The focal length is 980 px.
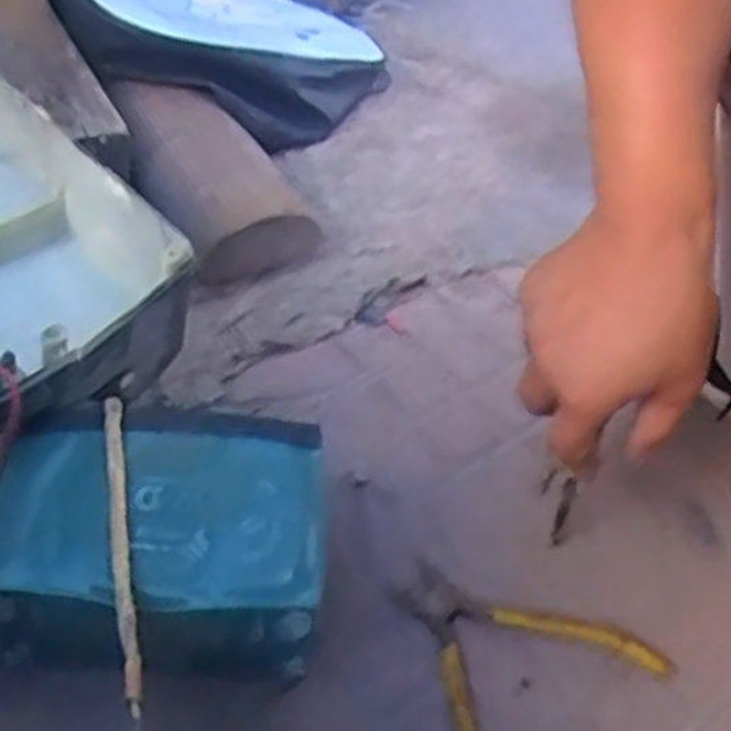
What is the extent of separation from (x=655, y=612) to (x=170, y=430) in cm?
29.9

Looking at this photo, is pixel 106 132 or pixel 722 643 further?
pixel 106 132

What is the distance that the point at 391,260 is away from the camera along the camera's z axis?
754 mm

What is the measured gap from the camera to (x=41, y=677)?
1.657ft

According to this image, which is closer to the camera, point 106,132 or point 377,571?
point 377,571

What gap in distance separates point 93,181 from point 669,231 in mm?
335

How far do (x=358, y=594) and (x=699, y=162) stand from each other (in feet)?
0.982

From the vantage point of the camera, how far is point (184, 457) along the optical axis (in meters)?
0.491

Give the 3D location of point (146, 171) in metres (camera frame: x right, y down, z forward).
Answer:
(-0.158, -0.140, 0.699)

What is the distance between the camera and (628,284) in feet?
1.444

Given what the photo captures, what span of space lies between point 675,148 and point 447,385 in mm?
308

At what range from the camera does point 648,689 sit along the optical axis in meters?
0.547

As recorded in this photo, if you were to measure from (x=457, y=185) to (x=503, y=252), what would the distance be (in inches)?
2.75

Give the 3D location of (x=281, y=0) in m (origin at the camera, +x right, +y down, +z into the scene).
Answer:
(-0.082, -0.359, 0.943)

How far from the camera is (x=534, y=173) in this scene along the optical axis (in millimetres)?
835

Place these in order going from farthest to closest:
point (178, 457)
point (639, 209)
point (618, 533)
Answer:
point (618, 533) > point (178, 457) > point (639, 209)

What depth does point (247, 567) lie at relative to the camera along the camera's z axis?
461 millimetres

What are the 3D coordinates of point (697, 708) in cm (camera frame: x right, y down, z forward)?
(18.0, 18.5, 54.4)

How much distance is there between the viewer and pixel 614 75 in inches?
16.53

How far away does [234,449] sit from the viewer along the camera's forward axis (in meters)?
0.496

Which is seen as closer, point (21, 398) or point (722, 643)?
point (21, 398)

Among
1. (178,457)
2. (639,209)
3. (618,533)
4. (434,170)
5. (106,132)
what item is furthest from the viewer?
(434,170)

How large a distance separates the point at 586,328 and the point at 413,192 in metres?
0.377
